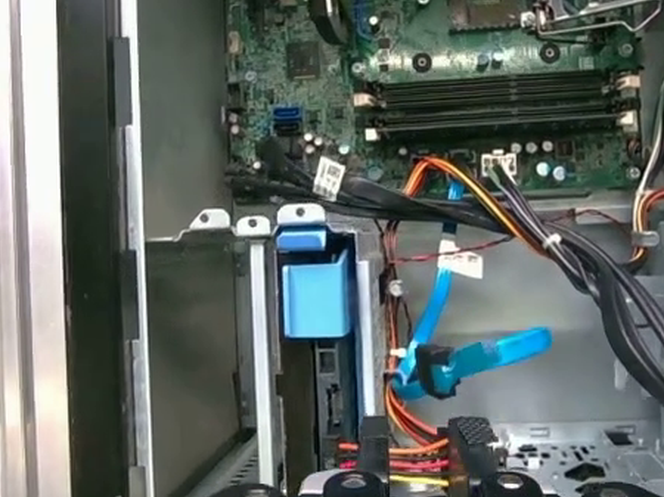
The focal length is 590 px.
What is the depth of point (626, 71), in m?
0.329
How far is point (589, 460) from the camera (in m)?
0.319
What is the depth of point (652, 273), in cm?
31.2
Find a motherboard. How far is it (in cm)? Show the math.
Location: (427, 6)
Opposite edges: (227, 26), (638, 26)
Size in the image = 638 − 227 = 411 px
True size ≈ 24.1 cm
Depth = focal length × true size ÷ size in the image = 590 × 24.1 ÷ 411 = 34.6 cm
